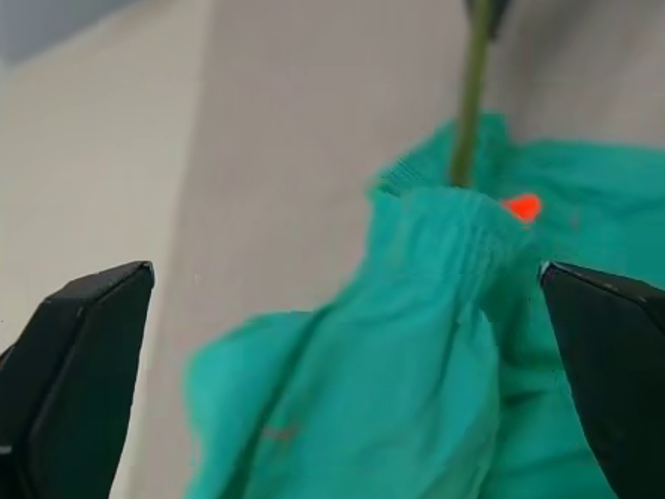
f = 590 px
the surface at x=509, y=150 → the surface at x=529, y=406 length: 14.0 centimeters
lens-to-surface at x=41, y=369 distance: 6.5 centimeters
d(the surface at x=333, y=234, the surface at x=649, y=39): 21.2 centimeters
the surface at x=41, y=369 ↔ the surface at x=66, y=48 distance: 82.9 centimeters
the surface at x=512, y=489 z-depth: 23.7 centimeters
